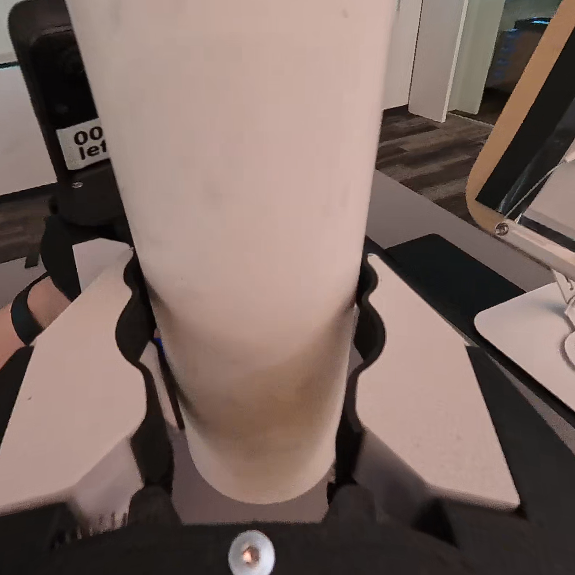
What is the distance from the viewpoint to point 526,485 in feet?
0.21

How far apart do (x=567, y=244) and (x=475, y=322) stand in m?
0.15

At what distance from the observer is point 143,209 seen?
9.2cm

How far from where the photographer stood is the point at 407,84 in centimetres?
336.4

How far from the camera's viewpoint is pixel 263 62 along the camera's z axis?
70 millimetres

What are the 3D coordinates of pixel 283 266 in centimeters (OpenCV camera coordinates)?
(-0.2, -0.5, 9.7)

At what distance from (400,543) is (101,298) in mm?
85

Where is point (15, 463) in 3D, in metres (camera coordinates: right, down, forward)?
(-0.045, 0.029, 0.062)

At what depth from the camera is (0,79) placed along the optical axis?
212.1 centimetres

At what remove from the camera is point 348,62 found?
77 millimetres

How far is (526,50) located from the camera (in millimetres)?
3101

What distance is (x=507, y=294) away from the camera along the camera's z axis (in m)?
0.52

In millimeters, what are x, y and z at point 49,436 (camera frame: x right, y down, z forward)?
(-42, 26, 67)

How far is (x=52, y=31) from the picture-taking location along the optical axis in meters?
0.15
